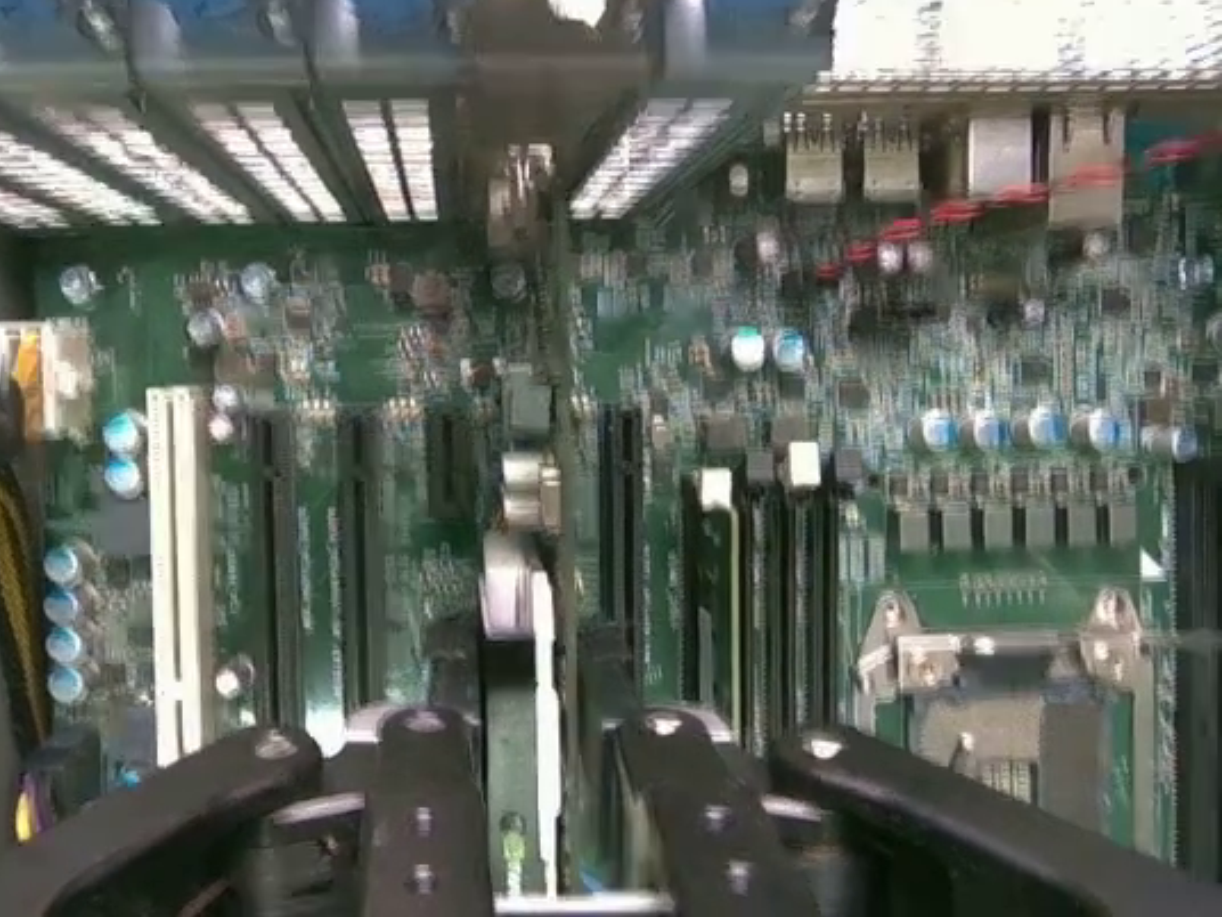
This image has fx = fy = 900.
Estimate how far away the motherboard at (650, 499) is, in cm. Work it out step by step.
Real size ≈ 27.5 cm
Edges: (48, 529), (1178, 474)
Size in the image = √((1178 - 48)² + (529 - 474)²) = 1131 px
Distance = focal length × real size / size in the image = 900 × 27.5 / 1131 = 21.9 cm
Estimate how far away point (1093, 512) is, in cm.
21.3
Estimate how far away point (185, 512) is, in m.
0.201
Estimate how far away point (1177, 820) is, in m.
0.221
